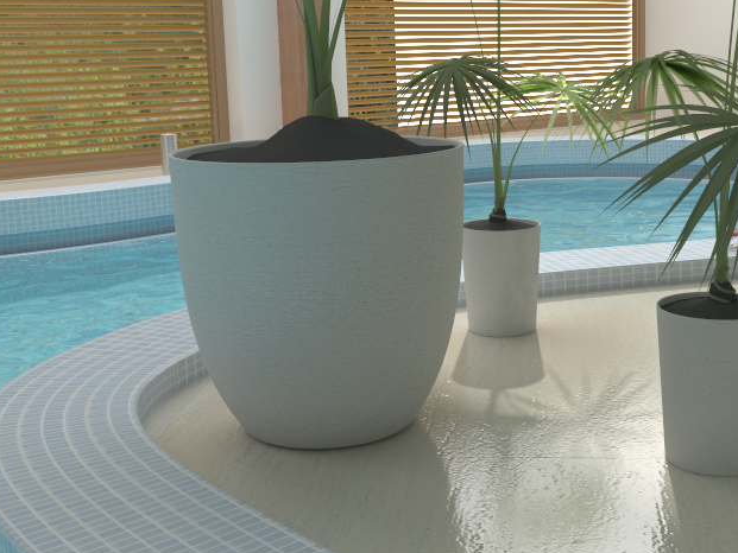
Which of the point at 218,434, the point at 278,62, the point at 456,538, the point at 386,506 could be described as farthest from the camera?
the point at 278,62

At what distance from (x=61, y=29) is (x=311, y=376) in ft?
22.0

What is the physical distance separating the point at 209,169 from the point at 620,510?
104 centimetres

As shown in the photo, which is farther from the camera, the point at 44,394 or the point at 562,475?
the point at 44,394

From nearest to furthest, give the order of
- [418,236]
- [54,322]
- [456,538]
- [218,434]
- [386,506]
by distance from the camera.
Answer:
[456,538]
[386,506]
[418,236]
[218,434]
[54,322]

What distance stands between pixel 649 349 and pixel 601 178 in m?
6.02

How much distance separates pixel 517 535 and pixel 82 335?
2.92m

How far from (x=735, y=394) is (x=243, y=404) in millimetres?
1024

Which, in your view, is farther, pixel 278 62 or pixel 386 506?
pixel 278 62

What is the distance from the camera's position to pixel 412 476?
2.17 metres

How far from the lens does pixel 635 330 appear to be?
3159 millimetres

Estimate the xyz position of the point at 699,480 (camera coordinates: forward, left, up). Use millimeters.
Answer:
(2075, -654, -403)

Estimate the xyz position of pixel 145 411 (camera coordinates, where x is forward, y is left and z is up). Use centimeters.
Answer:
(260, 53, -32)

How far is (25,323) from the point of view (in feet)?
15.3

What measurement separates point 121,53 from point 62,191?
238cm

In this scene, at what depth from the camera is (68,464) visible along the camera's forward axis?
2.12 meters

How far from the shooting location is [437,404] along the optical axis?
8.52 ft

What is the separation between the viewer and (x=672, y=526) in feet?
6.20

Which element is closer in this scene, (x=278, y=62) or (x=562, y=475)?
(x=562, y=475)

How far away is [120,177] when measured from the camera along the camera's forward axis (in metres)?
7.81

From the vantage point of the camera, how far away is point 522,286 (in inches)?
123

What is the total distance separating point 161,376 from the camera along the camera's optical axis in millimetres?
2710

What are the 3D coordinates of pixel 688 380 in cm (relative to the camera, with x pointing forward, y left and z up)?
(206, -63, -21)
